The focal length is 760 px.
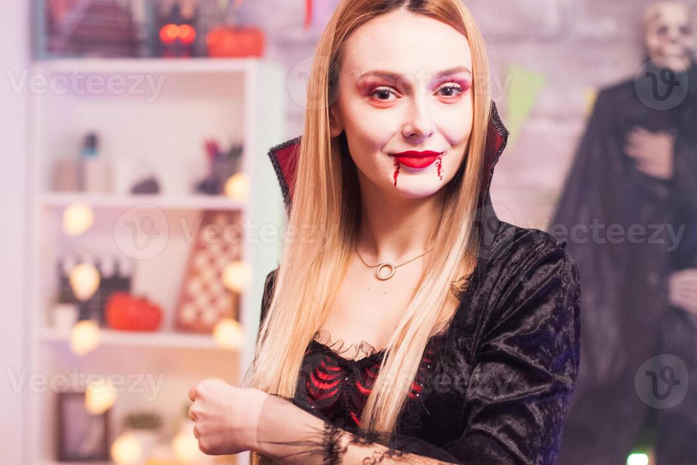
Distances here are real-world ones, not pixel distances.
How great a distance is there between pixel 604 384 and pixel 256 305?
1.27 meters

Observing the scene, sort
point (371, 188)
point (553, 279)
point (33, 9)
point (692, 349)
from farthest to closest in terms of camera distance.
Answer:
point (33, 9)
point (692, 349)
point (371, 188)
point (553, 279)

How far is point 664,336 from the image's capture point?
2540 millimetres

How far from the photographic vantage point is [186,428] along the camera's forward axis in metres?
2.90

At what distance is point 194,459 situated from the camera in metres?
2.85

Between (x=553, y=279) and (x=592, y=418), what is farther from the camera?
(x=592, y=418)

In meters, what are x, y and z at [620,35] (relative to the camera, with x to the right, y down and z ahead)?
(0.97, -0.70, 2.69)

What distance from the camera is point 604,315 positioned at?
2.57 m

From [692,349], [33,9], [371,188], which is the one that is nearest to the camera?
[371,188]

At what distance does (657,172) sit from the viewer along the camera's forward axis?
2.56 meters

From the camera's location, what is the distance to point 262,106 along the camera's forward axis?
2829mm

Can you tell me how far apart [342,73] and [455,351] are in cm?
46

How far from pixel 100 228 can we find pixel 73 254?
0.15m

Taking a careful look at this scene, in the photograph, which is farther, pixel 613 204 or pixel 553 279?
pixel 613 204

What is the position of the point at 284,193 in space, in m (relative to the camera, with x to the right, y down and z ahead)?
(-0.11, -0.07, 1.37)

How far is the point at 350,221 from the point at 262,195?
5.03ft

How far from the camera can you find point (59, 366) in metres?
3.03

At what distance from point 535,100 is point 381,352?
1848 millimetres

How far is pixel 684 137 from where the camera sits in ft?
8.34

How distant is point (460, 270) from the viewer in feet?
3.79

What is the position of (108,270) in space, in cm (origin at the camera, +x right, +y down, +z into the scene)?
(-95, 15, 300)

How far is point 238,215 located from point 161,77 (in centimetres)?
67

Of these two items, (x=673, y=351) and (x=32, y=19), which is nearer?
(x=673, y=351)
